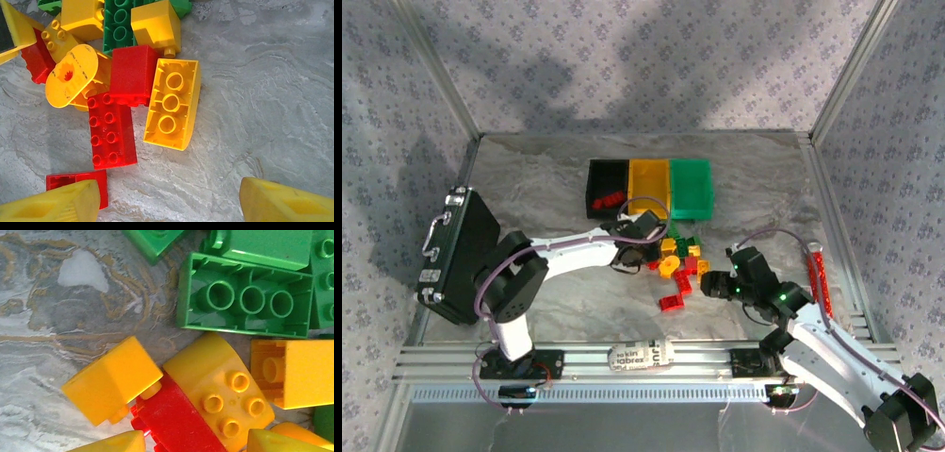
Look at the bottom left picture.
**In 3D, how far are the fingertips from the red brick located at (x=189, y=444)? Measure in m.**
Looks like 0.004 meters.

